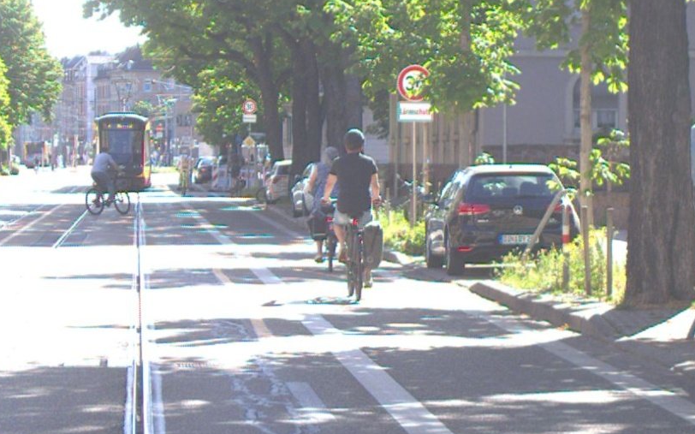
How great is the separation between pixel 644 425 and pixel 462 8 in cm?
2966

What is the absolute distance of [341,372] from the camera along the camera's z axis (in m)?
20.2

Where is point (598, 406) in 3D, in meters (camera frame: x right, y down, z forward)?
(1.54, 1.15, 18.11)

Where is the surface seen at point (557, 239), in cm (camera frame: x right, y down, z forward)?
(272, 29, 3835)

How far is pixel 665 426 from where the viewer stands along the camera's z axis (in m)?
16.9

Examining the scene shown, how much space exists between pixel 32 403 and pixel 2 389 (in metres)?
1.30

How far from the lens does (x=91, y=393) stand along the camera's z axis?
18.0m

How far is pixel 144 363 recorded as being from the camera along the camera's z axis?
20468 mm

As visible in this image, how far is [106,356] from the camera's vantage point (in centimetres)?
2139

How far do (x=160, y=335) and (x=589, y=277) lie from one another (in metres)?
8.57

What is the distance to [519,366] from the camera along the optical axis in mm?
21202

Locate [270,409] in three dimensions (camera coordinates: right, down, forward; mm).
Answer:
(-444, 1114, 17075)

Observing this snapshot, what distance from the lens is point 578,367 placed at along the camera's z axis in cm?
2115

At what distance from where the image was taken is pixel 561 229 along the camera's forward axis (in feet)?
125

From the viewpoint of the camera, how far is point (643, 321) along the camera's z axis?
25413mm

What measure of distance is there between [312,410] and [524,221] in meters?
21.0
